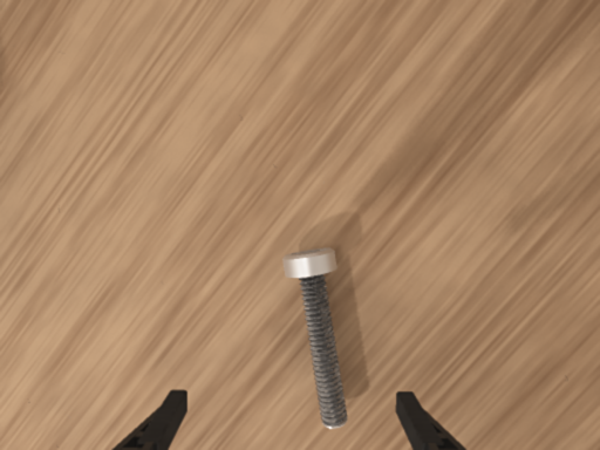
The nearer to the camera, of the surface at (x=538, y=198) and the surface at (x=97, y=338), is the surface at (x=538, y=198).
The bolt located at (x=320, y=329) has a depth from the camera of 199 millimetres.
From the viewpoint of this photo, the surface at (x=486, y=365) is 208 millimetres away.
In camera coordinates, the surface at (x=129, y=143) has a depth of 233 millimetres.
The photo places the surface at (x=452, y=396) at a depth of 211 millimetres.
